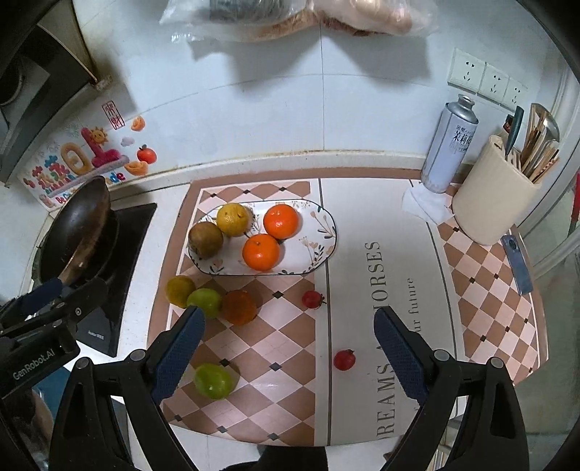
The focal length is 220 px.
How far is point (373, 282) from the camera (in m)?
0.37
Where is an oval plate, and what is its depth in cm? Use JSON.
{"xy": [303, 252], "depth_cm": 40.1}
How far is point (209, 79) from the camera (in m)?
0.32
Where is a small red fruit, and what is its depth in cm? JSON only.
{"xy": [345, 358], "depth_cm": 28.9}
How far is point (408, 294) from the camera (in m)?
0.35
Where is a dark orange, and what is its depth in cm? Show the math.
Position in the image: (260, 252)
Endpoints: (242, 252), (279, 252)
Size in the image = 279 - 242 = 37 px
Physical size: about 6.1 cm
Distance from the camera = focal length * physical size / size in the image = 220 * 6.1 / 37 = 36.3 cm
